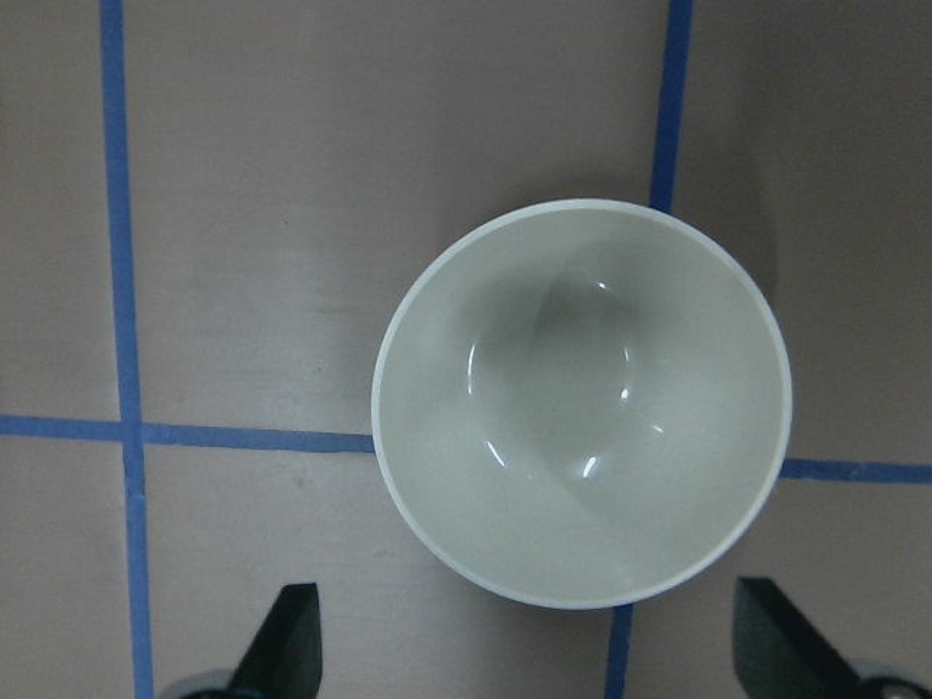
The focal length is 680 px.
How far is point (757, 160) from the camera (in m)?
0.283
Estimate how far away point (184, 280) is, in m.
0.300
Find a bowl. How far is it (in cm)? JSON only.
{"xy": [584, 393], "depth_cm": 31.2}
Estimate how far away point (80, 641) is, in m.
0.348
